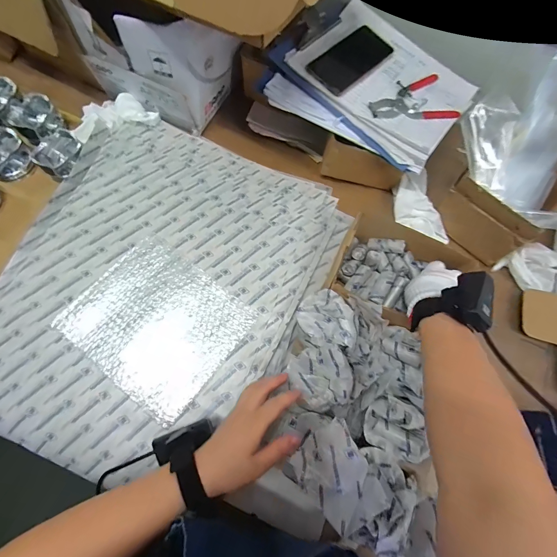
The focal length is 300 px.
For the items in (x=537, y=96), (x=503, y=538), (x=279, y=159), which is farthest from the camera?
(x=279, y=159)

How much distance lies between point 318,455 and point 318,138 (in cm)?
58.1

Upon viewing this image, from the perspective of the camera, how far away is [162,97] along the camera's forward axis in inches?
22.26

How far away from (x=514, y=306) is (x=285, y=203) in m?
0.453

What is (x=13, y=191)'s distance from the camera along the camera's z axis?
544 millimetres

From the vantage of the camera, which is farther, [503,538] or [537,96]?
[537,96]

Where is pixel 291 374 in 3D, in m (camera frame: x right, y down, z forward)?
(0.019, 0.135, 0.417)

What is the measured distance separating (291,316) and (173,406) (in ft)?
0.718

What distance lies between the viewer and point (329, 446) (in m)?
0.359

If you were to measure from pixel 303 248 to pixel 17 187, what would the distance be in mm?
542

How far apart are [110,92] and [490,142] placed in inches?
28.70

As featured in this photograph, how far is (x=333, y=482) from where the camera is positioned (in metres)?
0.344

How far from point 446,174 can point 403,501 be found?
23.56 inches

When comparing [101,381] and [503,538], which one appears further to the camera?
[101,381]

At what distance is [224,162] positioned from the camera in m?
0.584

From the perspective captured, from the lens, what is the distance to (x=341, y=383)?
39.2cm

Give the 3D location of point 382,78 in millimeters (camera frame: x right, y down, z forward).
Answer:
(187, -358, 529)

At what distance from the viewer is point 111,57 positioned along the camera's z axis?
527 mm

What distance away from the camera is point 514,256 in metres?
0.538

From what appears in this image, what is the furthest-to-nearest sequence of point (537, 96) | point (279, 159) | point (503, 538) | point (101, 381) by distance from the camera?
point (279, 159) → point (537, 96) → point (101, 381) → point (503, 538)

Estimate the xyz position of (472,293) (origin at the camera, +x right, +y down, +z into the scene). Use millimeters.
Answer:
(217, 17, 330)

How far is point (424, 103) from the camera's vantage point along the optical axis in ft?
1.733

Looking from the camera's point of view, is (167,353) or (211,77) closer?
(167,353)
